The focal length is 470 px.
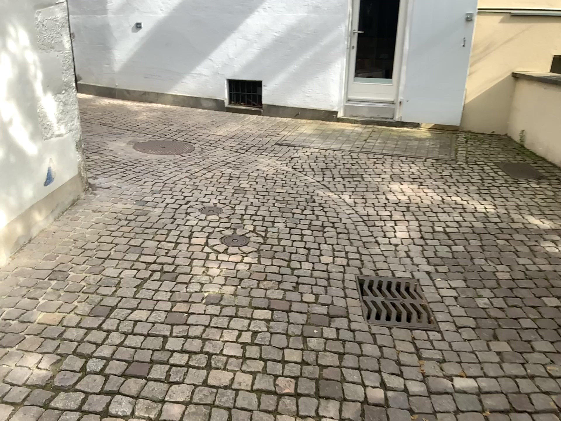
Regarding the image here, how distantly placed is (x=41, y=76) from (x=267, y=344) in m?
2.38

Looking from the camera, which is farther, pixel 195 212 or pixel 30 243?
pixel 195 212

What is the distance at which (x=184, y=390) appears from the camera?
6.39ft

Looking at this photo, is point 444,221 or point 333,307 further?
point 444,221

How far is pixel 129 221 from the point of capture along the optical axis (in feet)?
11.7

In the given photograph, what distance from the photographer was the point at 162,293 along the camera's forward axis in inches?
104

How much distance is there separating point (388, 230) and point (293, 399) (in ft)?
6.60

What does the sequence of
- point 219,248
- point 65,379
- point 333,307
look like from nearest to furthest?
point 65,379
point 333,307
point 219,248

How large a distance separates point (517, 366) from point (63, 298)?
232cm

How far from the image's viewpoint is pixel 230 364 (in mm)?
2121

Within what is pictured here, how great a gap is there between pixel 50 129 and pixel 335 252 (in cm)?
220

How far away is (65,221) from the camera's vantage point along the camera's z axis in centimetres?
348

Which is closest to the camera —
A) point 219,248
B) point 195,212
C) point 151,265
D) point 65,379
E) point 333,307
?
point 65,379

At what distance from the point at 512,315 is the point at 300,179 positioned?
257 centimetres

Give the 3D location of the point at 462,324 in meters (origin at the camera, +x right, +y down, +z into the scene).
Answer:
(1.01, 0.61, 2.52)

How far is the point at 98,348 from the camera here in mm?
2160

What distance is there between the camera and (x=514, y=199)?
168 inches

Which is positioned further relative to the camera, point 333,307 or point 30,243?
point 30,243

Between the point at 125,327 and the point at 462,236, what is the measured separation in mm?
2521

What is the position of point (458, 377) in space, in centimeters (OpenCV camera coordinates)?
(83, 75, 212)

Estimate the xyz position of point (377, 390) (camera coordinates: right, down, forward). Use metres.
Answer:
(0.44, 0.77, 2.02)

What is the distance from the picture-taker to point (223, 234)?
11.3 ft

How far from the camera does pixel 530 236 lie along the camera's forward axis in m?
3.54
